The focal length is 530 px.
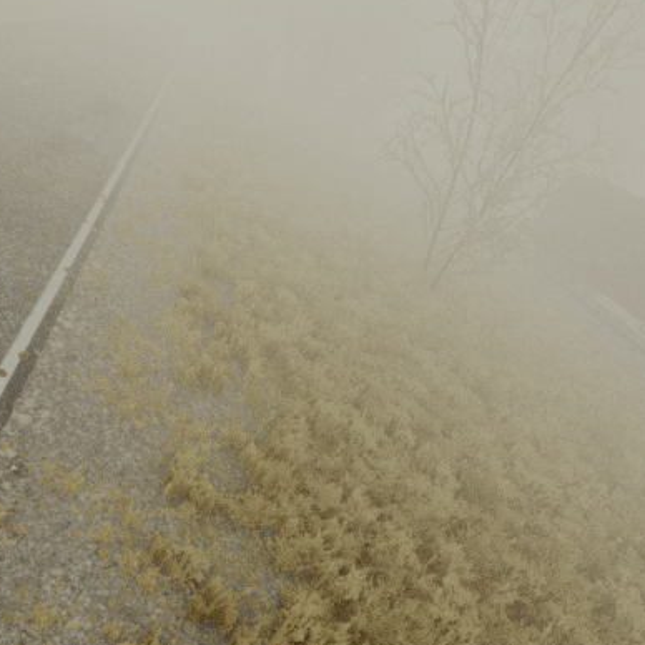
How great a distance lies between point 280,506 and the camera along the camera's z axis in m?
6.54

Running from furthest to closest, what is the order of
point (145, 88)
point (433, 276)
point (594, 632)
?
point (145, 88) > point (433, 276) > point (594, 632)

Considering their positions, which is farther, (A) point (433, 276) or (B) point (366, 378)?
(A) point (433, 276)

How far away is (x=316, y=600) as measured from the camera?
5497mm

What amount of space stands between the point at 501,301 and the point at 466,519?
13.2 meters

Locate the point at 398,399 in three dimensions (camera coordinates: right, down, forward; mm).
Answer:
(1373, 1431, 10351)

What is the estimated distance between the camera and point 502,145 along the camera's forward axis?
16.4m

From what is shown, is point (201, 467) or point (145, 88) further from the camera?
point (145, 88)

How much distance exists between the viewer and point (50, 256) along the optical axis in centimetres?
847

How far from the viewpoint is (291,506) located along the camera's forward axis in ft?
21.2

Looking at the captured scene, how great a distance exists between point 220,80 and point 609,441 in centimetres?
3066

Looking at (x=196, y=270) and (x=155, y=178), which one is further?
(x=155, y=178)

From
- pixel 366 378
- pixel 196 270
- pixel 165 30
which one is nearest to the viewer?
pixel 366 378

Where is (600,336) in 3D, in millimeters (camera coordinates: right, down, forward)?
(10865, 477, 22403)

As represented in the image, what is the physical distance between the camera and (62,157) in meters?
12.0

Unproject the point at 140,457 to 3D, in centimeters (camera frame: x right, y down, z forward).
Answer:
(-221, 162, 628)

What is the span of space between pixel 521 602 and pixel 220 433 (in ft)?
15.2

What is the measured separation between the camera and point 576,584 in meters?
8.38

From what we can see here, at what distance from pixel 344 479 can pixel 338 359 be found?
9.01 ft

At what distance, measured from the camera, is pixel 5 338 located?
6484mm

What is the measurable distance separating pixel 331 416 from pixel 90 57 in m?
22.5

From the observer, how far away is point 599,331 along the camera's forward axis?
23.0 m
